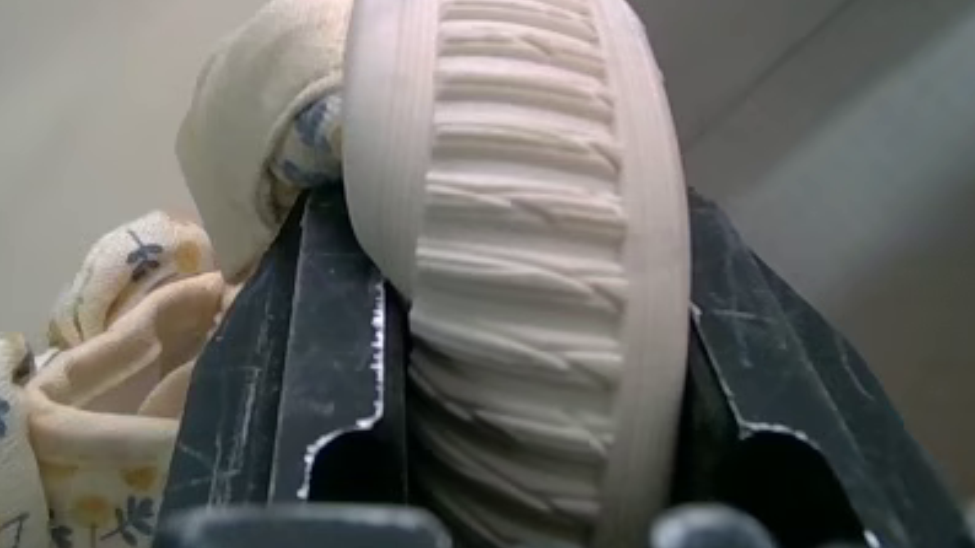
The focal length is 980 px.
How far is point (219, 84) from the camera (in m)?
0.098
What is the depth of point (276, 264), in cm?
7.6
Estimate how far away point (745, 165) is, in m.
0.184
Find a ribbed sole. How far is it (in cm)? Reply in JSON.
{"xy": [512, 168], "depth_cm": 6.6}
